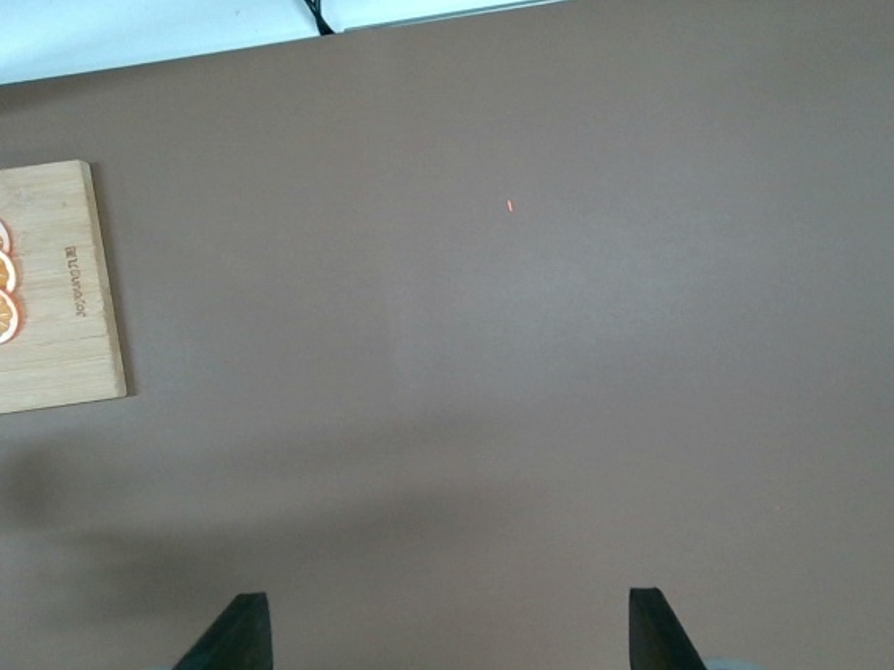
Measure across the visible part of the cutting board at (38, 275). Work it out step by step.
True size ≈ 23.6 cm
Edge pixels: (25, 168), (55, 406)
Apparent size = √((55 - 25)² + (406 - 168)²) = 240 px
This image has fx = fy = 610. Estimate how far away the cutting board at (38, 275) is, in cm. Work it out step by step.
Distance from the camera = focal length · true size / apparent size = 610 · 23.6 / 240 = 60.0 cm
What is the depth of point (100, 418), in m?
0.622
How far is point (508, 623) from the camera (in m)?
0.631
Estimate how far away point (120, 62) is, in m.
0.604
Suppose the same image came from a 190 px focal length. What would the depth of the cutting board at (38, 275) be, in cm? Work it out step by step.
Distance from the camera = focal length · true size / apparent size = 190 · 23.6 / 240 = 18.7 cm
